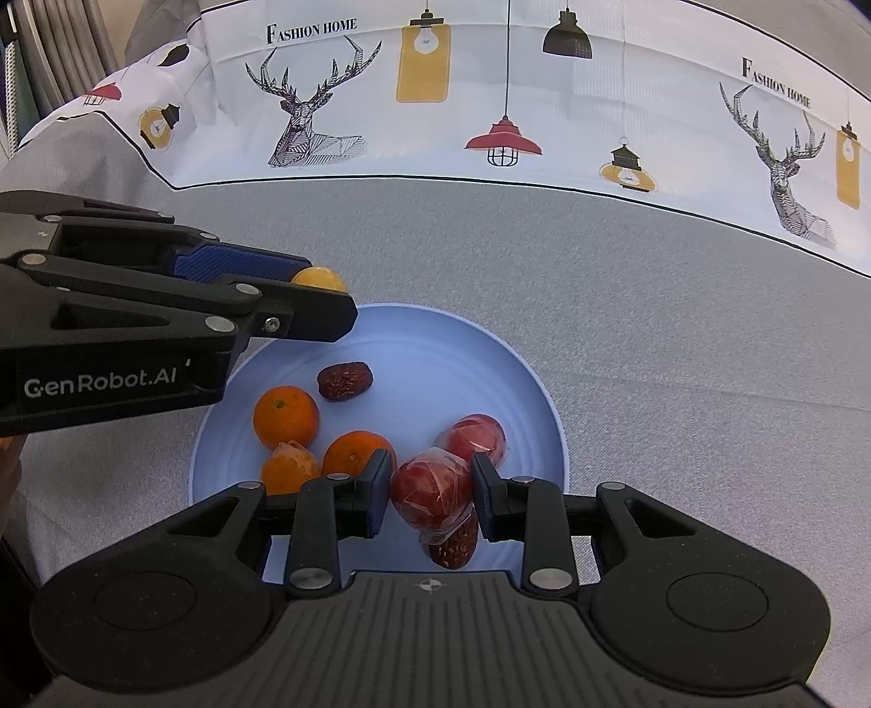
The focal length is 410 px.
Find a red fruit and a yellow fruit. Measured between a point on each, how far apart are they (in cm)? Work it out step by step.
Red fruit: at (476, 433), depth: about 20.1 cm
Yellow fruit: at (319, 276), depth: about 14.6 cm
Gap across the image: about 9.3 cm
Depth gap = 20.1 - 14.6 = 5.5 cm
Straight-line distance = sqrt(gap across the image^2 + depth gap^2) = sqrt(9.3^2 + 5.5^2) = 10.8 cm
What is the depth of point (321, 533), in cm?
7.2
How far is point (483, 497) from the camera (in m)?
0.111
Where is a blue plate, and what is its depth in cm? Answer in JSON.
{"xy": [440, 367], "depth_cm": 24.6}
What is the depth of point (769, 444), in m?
0.202
